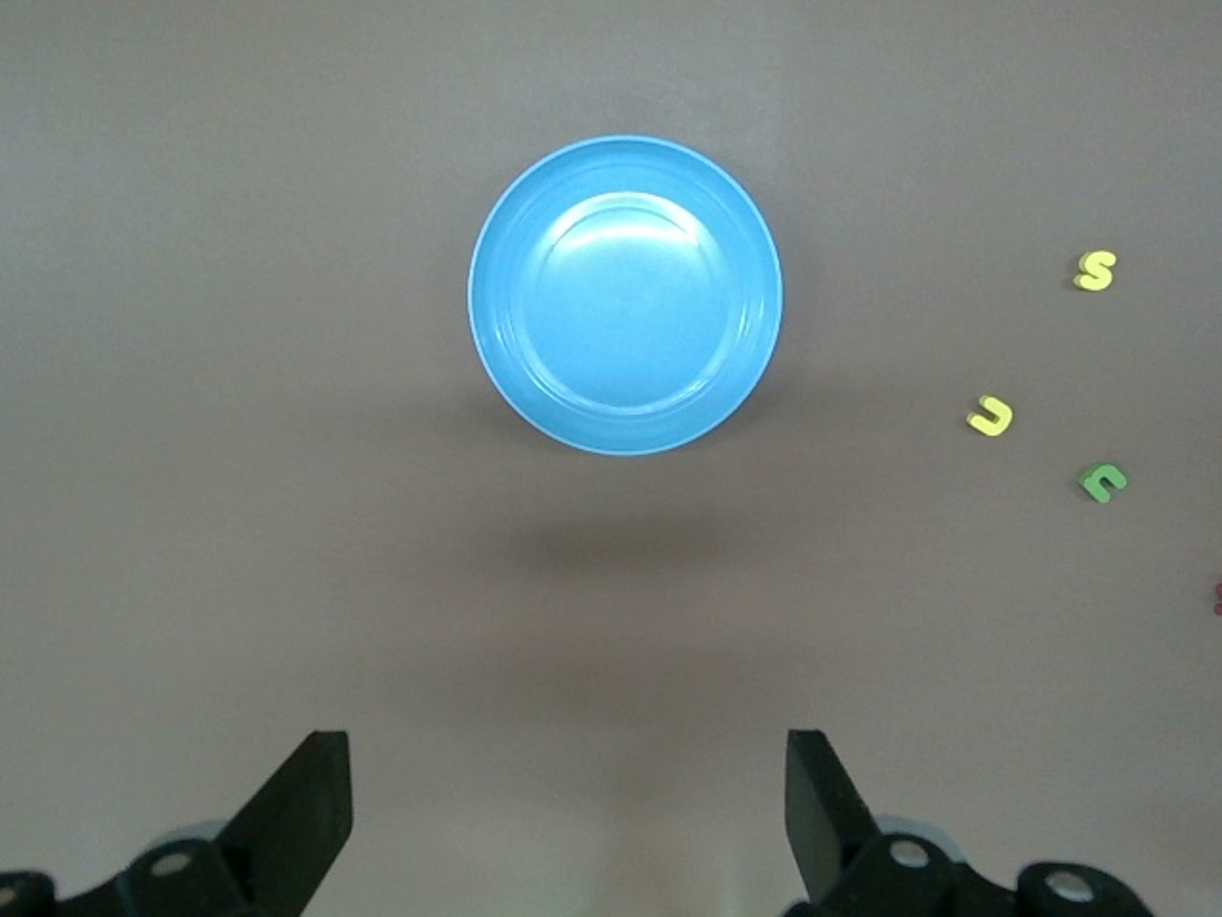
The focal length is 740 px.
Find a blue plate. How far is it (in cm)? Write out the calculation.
Pixel: (627, 295)
Endpoints: (625, 136), (625, 455)
Apparent size = 455 - 136 = 319 px
True size ~ 19.8 cm
Distance from the camera = focal length * true size / apparent size = 740 * 19.8 / 319 = 45.9 cm
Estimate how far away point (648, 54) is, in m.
0.452
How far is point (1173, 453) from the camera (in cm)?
50.8
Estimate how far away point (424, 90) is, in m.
0.459
